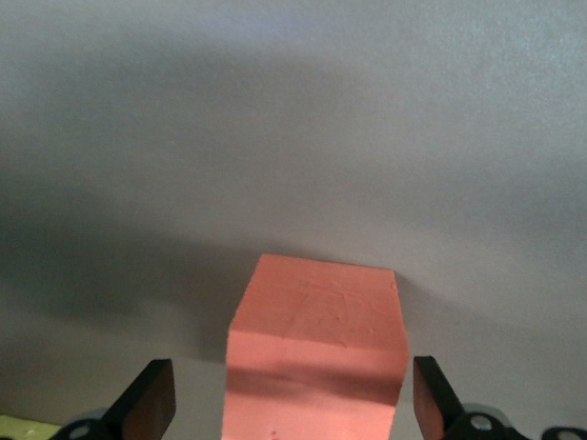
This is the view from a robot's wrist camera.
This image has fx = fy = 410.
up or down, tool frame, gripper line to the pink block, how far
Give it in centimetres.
Up 1.9 cm.

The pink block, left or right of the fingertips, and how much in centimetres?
Right 0.9 cm.

